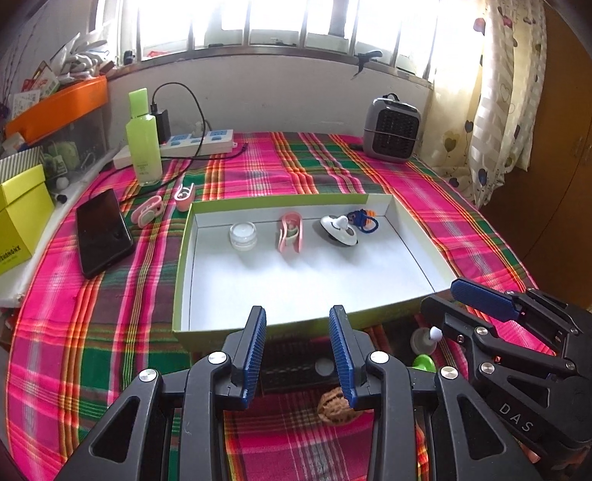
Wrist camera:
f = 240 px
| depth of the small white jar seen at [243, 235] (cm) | 22 |
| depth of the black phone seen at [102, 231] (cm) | 22 |
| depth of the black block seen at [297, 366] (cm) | 14 |
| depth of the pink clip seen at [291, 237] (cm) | 23 |
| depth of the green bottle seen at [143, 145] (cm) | 27 |
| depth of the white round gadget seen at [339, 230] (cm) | 24 |
